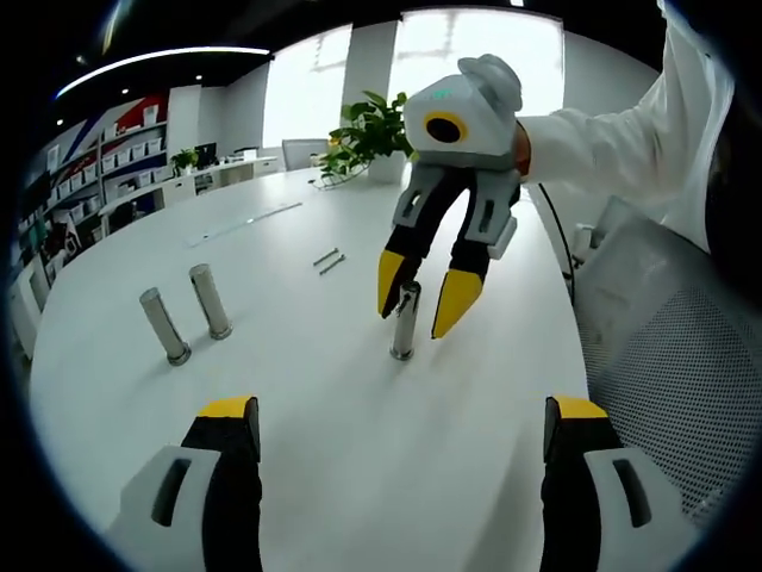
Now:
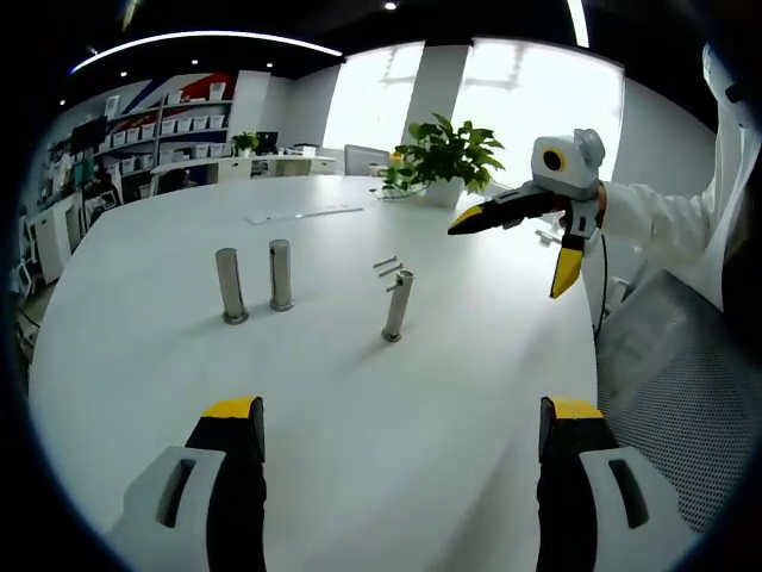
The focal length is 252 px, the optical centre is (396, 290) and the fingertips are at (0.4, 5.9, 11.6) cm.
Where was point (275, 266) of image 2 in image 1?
[201, 294]
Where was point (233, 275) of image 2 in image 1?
[162, 315]
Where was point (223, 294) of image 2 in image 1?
[159, 337]
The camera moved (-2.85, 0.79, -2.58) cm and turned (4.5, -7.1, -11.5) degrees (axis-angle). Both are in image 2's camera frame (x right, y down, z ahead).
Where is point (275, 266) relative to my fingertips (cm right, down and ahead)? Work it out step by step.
In image 1: (201, 294)
Lens distortion: too large to triangulate
Estimated depth ≈ 20.3 cm
Right of the camera ≈ -10.7 cm
Down from the camera ≈ -2.2 cm
From the fingertips = (right, down, depth) - fingertips = (-10.7, -2.2, 20.3) - (0.4, 5.9, 11.6) = (-11.1, -8.1, 8.7) cm
Between the fingers? no
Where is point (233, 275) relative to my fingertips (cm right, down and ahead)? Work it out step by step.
In image 1: (162, 315)
Lens distortion: too large to triangulate
Estimated depth ≈ 17.7 cm
Right of the camera ≈ -13.5 cm
Down from the camera ≈ -1.3 cm
From the fingertips = (right, down, depth) - fingertips = (-13.5, -1.3, 17.7) - (0.4, 5.9, 11.6) = (-13.9, -7.2, 6.1) cm
Between the fingers? no
